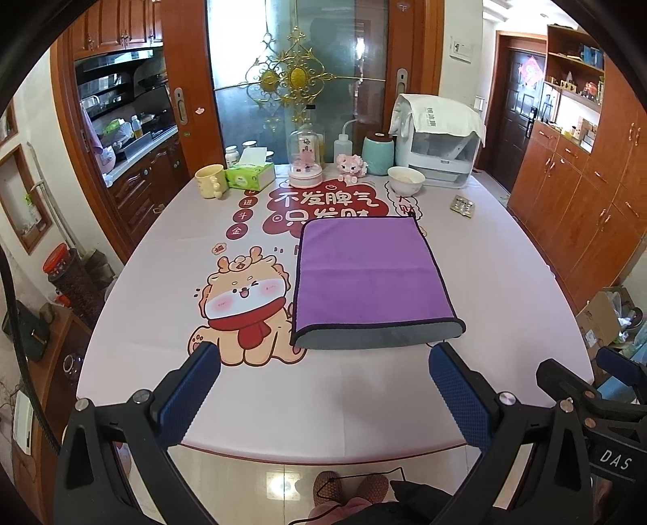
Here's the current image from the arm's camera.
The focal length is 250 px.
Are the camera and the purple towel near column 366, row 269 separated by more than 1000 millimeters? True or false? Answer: False.
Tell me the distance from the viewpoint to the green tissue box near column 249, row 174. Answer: Somewhere near 676 millimeters.
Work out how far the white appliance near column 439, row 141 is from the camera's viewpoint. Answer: Approximately 627 millimeters.
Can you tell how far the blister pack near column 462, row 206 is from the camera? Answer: About 657 millimeters.
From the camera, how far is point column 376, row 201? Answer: Maybe 668 millimeters.
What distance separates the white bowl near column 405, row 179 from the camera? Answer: Approximately 688 millimeters.
